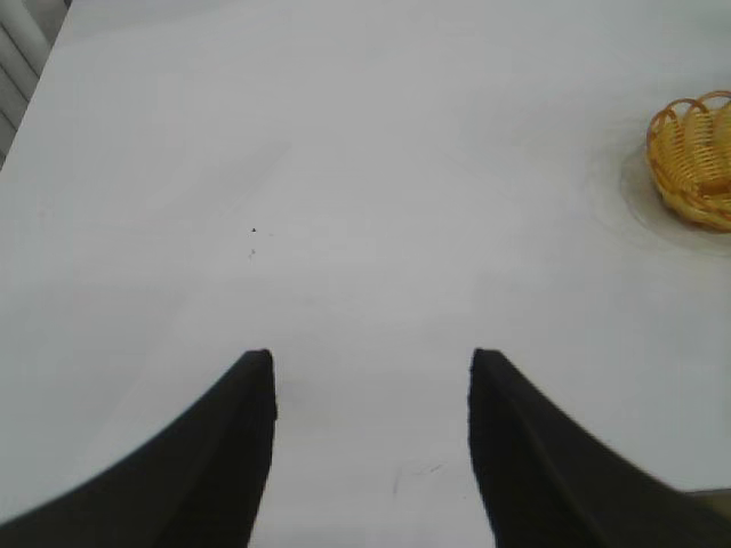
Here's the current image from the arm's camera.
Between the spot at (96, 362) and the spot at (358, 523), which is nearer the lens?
the spot at (358, 523)
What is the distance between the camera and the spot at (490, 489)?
0.107m
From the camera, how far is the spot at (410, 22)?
0.564m
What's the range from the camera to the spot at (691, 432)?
0.339m
